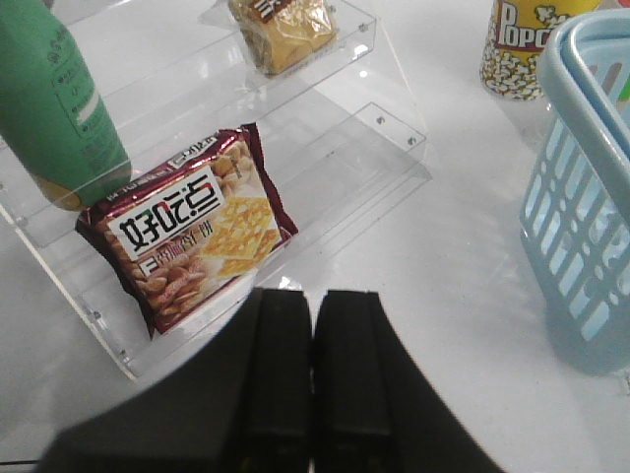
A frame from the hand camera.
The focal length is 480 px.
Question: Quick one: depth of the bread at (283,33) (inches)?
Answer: 16 inches.

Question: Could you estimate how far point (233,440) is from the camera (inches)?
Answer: 3 inches.

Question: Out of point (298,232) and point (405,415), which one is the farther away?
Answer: Point (298,232).

